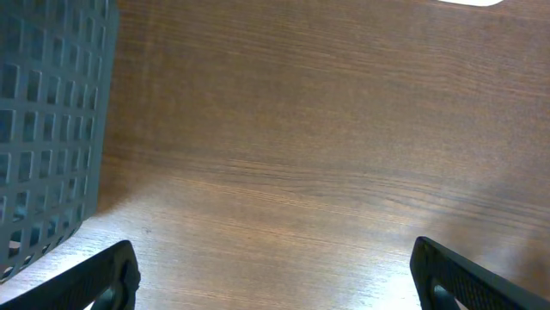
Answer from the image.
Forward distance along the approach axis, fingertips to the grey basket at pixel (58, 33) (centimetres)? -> That'd be 21.8 centimetres.
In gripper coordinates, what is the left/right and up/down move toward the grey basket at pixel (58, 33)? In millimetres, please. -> Go 210 millimetres to the left and 61 millimetres up.
